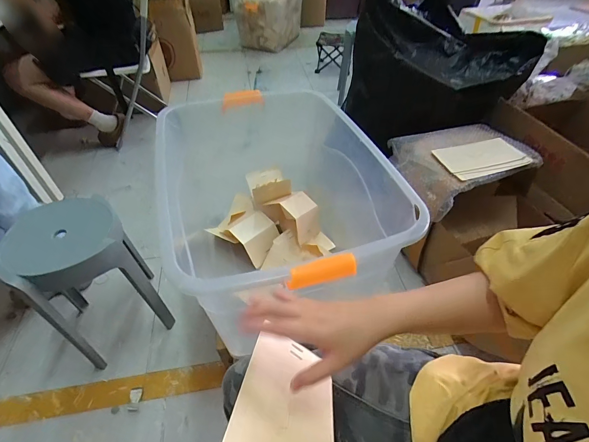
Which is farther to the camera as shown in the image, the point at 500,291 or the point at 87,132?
the point at 87,132

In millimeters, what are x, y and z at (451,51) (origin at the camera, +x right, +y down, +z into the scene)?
(590, -640, 1181)

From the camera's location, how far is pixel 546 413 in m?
0.228

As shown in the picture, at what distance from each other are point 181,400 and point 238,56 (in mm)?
2148

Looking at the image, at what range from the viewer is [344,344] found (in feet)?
1.056

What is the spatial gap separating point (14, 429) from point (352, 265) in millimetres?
1026

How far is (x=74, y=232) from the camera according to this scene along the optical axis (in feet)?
2.572

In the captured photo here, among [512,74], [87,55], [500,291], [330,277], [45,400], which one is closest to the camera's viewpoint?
[500,291]

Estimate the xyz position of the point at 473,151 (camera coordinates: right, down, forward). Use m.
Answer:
(0.589, -0.230, 1.034)

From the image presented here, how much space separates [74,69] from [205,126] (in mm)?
982

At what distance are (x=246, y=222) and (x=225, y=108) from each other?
0.404m

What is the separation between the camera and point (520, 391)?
0.271 metres

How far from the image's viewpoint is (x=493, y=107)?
47.76 inches

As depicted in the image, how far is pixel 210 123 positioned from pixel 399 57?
715mm

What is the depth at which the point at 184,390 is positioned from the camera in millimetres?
921

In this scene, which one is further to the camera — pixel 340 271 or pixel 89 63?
pixel 89 63

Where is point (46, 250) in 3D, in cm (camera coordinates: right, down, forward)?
(-58.0, 6.9, 73.3)

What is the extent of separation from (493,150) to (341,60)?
5.341ft

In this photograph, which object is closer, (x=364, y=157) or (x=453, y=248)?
(x=364, y=157)

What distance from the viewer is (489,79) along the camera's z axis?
1.161 m

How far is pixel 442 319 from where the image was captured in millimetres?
355

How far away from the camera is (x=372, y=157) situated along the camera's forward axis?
0.754 metres

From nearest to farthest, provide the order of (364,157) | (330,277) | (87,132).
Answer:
(330,277), (364,157), (87,132)
